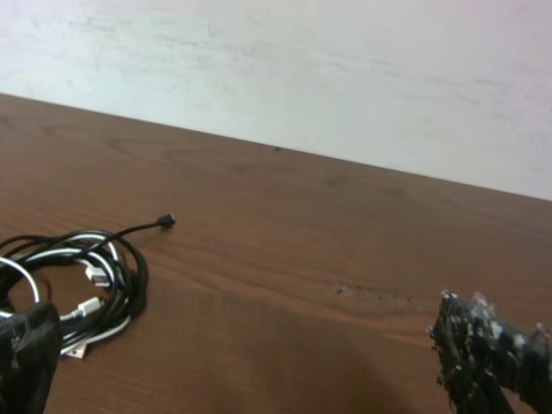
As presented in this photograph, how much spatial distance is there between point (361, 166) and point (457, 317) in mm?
525

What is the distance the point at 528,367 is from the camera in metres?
0.072

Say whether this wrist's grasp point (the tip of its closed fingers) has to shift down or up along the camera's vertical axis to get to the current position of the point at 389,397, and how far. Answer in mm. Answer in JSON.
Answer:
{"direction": "down", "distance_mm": 100}

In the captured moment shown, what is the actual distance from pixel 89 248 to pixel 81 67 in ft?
1.405

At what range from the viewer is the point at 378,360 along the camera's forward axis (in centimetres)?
29.6

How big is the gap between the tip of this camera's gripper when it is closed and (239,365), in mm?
193

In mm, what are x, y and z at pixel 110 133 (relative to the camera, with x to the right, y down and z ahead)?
(-260, -115, 564)

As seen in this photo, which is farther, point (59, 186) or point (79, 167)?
point (79, 167)

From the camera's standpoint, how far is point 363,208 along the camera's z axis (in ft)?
1.607

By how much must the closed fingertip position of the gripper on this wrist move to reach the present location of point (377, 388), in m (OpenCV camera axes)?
(0.082, 0.096, 0.181)

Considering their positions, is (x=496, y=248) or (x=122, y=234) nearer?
(x=122, y=234)

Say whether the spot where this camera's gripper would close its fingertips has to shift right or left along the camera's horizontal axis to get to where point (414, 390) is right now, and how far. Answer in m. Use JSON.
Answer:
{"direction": "right", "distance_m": 0.109}

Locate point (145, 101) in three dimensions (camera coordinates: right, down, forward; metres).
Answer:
(-0.222, -0.179, 0.614)

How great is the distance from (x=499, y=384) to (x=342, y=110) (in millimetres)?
533

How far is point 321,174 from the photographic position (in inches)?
21.89

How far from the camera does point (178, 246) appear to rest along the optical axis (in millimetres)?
369

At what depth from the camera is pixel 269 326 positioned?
12.00 inches

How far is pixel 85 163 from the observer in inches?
18.78

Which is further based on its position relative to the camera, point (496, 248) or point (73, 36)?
point (73, 36)

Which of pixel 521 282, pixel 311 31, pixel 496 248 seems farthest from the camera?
pixel 311 31

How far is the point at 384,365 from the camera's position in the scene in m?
0.293

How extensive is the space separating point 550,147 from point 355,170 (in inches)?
10.55

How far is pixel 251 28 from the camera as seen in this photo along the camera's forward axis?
0.535 meters

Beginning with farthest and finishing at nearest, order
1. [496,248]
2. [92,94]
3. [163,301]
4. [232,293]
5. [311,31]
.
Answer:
1. [92,94]
2. [311,31]
3. [496,248]
4. [232,293]
5. [163,301]

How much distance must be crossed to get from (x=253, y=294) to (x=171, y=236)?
0.365ft

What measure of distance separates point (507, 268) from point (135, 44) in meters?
0.591

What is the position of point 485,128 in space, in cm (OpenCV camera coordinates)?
(29.8, -11.3, 56.0)
